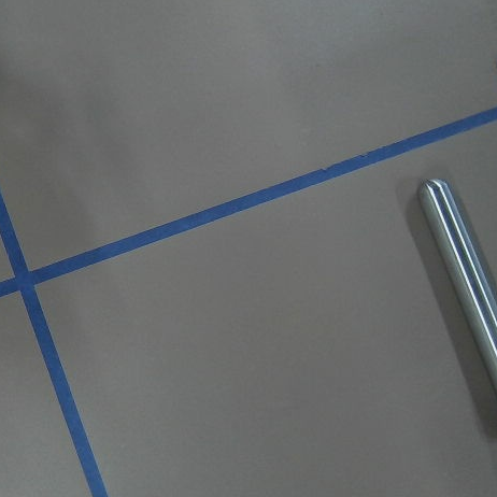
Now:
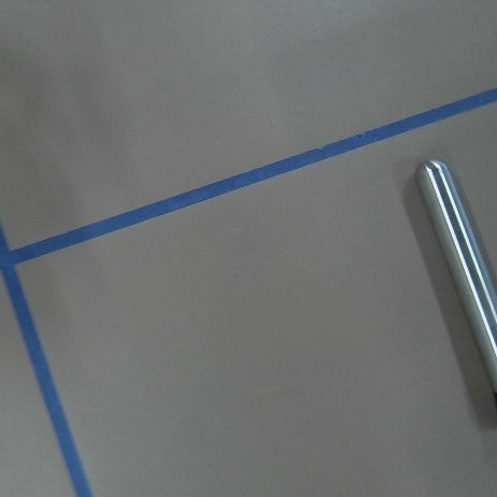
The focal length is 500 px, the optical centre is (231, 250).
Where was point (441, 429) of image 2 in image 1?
[448, 441]
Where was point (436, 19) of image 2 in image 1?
[434, 43]
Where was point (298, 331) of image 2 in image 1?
[306, 346]
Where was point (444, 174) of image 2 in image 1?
[445, 192]
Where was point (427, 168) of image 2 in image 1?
[428, 186]
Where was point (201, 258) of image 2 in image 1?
[211, 277]
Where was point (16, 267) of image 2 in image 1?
[35, 287]
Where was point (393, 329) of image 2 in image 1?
[399, 343]
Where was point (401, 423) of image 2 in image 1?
[409, 435]
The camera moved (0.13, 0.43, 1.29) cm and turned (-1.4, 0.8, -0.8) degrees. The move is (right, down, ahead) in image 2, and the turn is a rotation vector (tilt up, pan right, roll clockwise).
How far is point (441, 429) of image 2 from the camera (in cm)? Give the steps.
In image 1: (448, 441)
Lens distortion: small
Corrected for the turn = (448, 441) rotated by (1.4, -0.8, 0.8) degrees = (435, 429)
Shift in x = 435 - 441 = -6 px, too small to triangulate
Estimated depth ≈ 36.8 cm
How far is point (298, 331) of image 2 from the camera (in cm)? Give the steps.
In image 1: (306, 346)
Lens distortion: small
Corrected for the turn = (306, 346) rotated by (1.4, -0.8, 0.8) degrees = (297, 334)
Shift in y = 334 - 331 = 3 px, too small to triangulate
Estimated depth ≈ 36.0 cm
